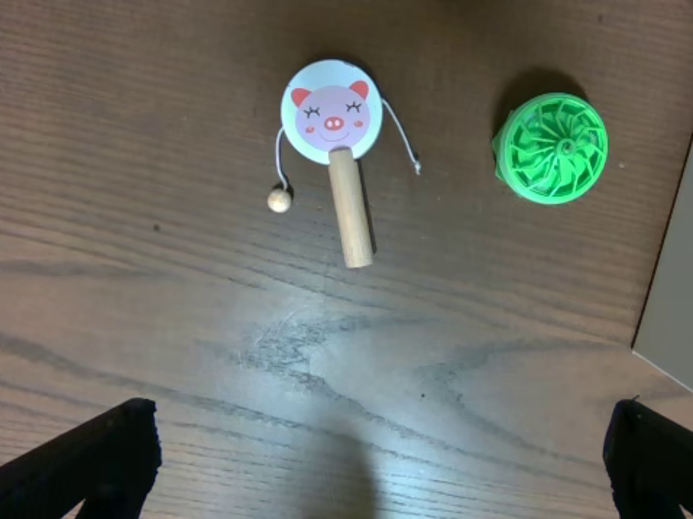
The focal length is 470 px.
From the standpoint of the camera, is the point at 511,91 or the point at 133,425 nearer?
the point at 133,425

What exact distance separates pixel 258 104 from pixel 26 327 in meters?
0.177

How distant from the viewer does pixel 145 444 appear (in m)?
0.093

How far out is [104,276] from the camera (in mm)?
261

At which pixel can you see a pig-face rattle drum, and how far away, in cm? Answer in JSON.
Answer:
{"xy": [333, 123], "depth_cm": 23.1}

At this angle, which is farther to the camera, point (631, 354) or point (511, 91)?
point (631, 354)

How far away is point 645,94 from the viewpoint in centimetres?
23.2

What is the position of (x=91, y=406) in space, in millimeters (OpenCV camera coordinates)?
(-144, 84, 275)

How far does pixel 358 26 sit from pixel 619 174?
0.512ft

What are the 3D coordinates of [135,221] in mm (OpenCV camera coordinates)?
(-111, -20, 254)

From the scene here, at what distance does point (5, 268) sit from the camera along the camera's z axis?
0.262 metres

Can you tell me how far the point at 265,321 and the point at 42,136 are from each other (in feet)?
0.486

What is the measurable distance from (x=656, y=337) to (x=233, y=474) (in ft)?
0.822

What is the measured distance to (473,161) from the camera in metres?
0.242

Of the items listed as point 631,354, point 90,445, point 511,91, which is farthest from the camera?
point 631,354

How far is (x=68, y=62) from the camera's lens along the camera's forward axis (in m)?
0.241

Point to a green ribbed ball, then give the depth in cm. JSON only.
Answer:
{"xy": [553, 146], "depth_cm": 21.1}

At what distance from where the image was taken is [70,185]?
0.828ft

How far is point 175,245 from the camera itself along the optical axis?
0.256 meters
